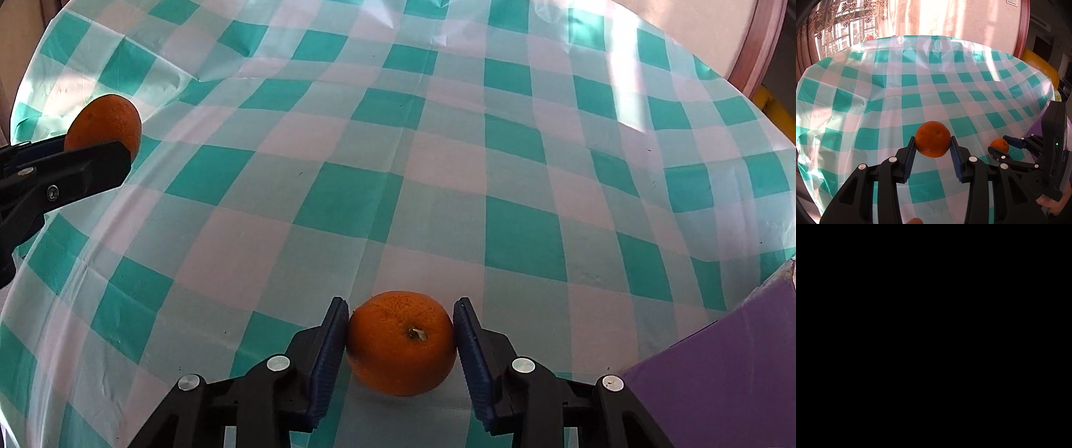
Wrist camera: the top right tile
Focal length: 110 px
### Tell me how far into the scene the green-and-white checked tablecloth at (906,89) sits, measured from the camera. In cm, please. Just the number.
33.8

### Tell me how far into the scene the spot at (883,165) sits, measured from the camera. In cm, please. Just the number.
6.4

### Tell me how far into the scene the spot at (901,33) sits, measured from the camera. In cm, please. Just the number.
71.8

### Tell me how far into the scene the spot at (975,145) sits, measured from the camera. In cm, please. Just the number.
21.1

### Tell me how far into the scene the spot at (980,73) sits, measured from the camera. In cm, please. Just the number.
42.2

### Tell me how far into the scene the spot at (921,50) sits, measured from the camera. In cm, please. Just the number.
37.9

